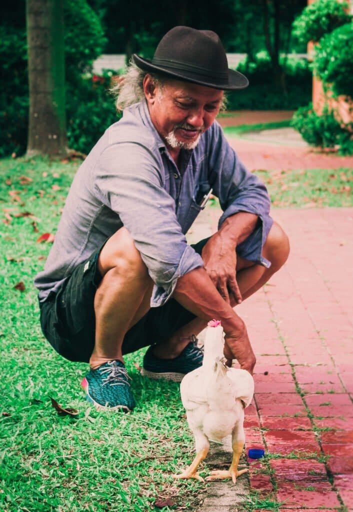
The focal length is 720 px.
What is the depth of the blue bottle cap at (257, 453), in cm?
266.2
